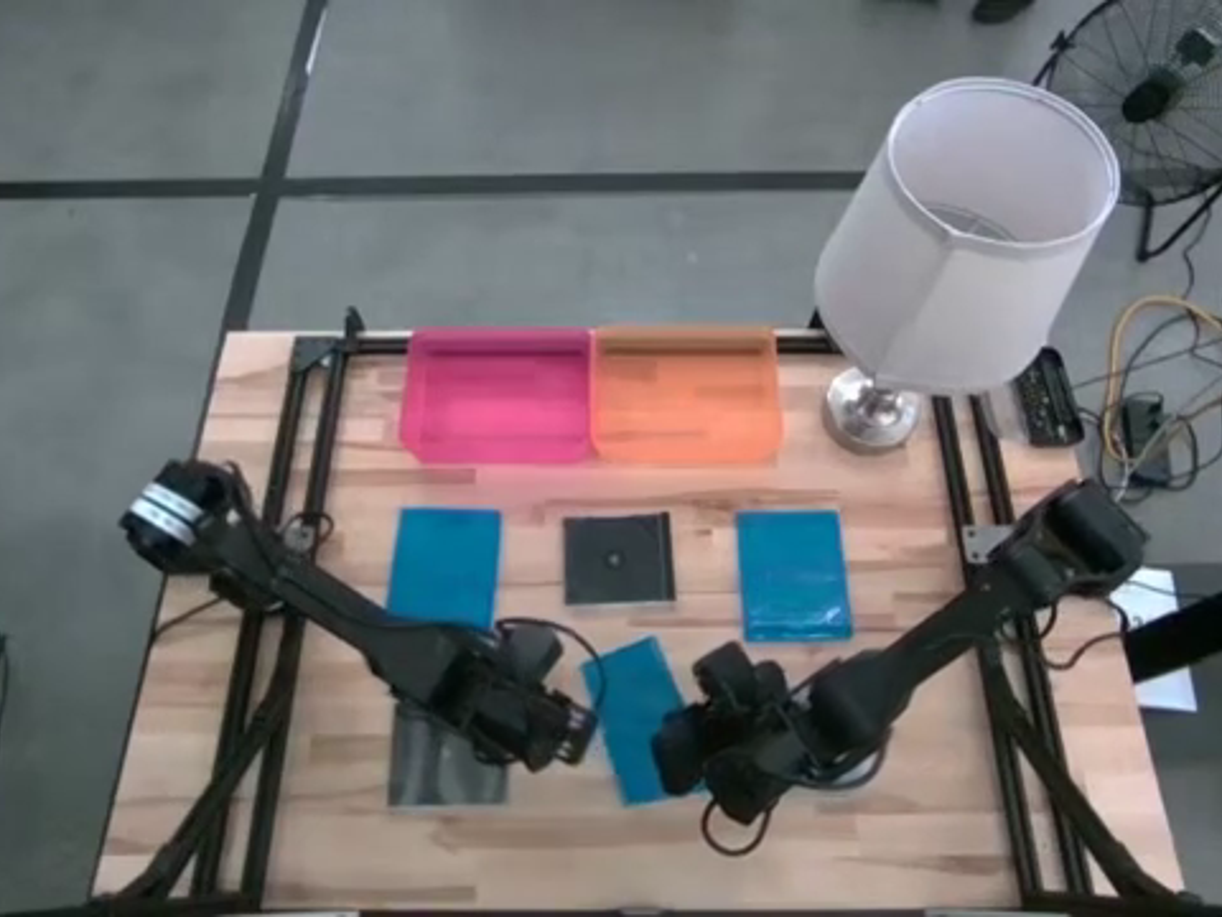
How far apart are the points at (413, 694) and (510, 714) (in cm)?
8.4
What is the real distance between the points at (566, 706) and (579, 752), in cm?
4.5
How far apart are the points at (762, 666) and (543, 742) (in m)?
0.267
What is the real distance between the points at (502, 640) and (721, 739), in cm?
24.3
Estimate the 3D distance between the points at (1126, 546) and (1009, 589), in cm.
10.4
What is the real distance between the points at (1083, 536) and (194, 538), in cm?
74.1
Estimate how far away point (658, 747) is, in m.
0.761
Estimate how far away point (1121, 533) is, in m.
0.650
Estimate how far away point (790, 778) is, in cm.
68.8
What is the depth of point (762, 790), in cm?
66.4
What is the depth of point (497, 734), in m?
0.709
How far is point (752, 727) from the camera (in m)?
0.763
